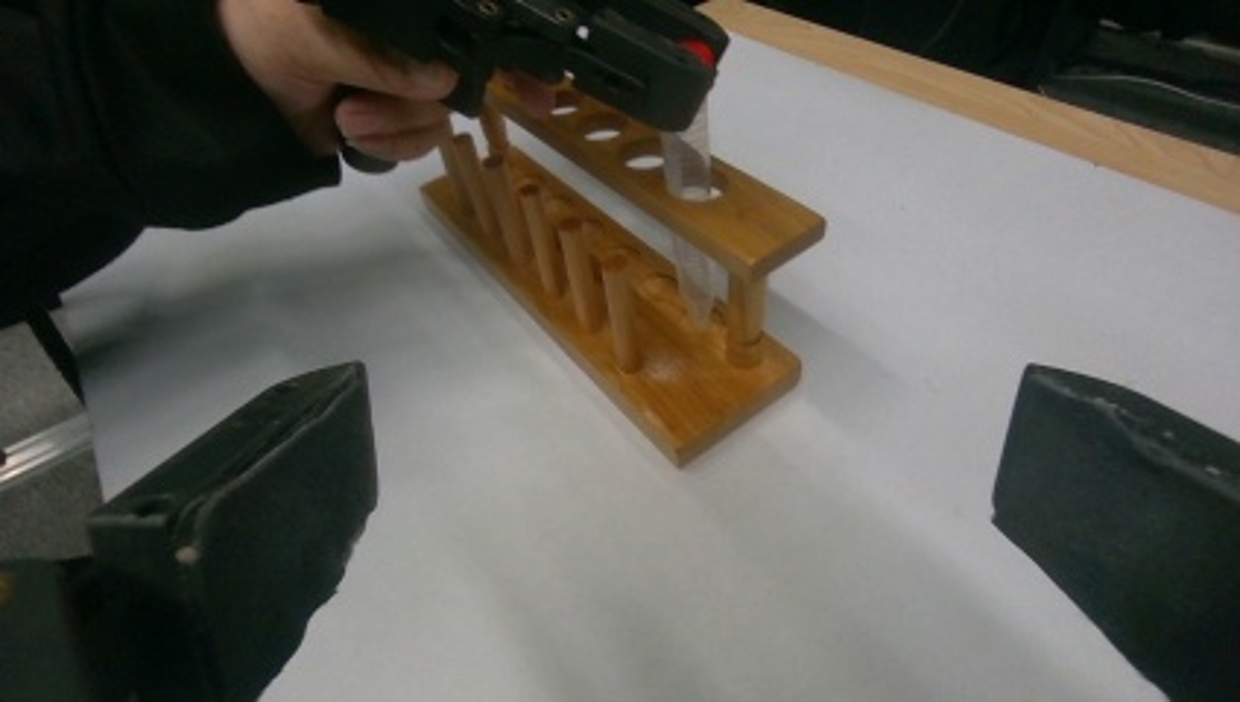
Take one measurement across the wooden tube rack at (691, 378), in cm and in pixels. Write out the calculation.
Real span ≈ 17.9 cm
Edge pixels: (509, 93), (791, 386)
Apparent span = √((791 − 509)² + (386 − 93)²) = 407 px
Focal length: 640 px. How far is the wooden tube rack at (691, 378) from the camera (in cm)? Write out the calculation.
Depth = focal length × real span ÷ apparent span = 640 × 17.9 ÷ 407 = 28.1 cm
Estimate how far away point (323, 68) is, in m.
0.22
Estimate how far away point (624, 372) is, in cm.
26.6
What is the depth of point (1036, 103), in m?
0.45
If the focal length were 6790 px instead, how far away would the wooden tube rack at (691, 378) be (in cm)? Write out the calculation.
Depth = focal length × real span ÷ apparent span = 6790 × 17.9 ÷ 407 = 298.6 cm
